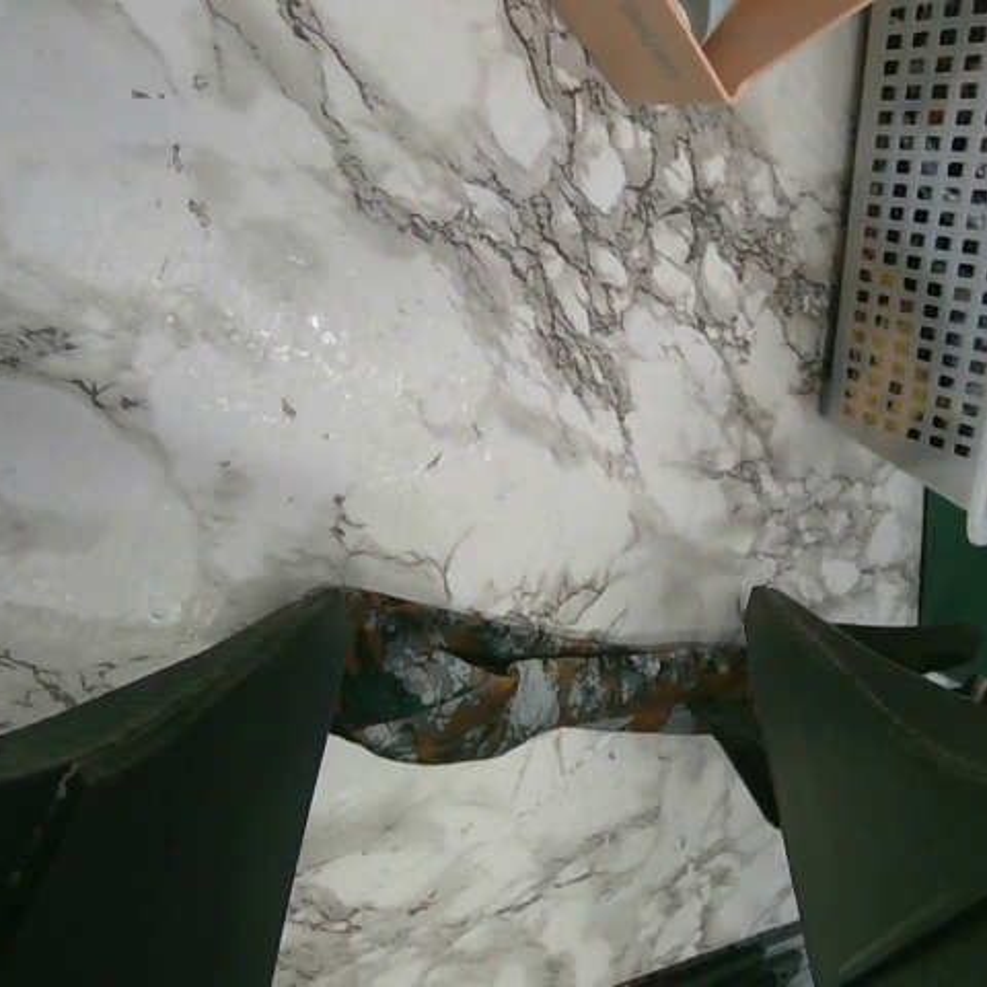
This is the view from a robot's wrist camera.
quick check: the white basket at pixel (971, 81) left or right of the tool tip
I'm going with right.

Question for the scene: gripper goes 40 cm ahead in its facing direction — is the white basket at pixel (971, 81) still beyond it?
No.

